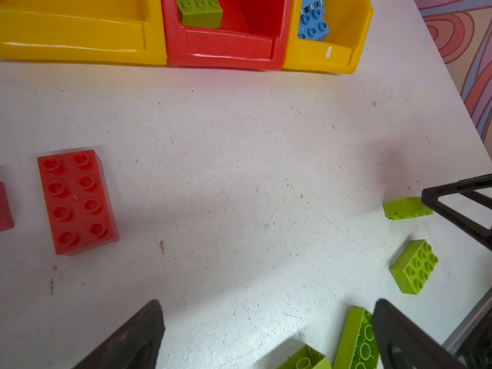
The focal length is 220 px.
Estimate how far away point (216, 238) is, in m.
0.197
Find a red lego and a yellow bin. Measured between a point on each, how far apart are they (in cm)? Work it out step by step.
Red lego: at (82, 219), depth ~ 14.8 cm
Yellow bin: at (333, 55), depth ~ 27.4 cm
Gap in the image plane ~ 27.5 cm
Depth gap = 27.4 - 14.8 = 12.6 cm
Distance = sqrt(gap in the image plane**2 + depth gap**2) = sqrt(27.5**2 + 12.6**2) = 30.2 cm
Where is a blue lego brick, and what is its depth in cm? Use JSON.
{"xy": [314, 30], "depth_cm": 26.9}
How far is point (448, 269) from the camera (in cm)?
32.0
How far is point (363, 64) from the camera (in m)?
0.369
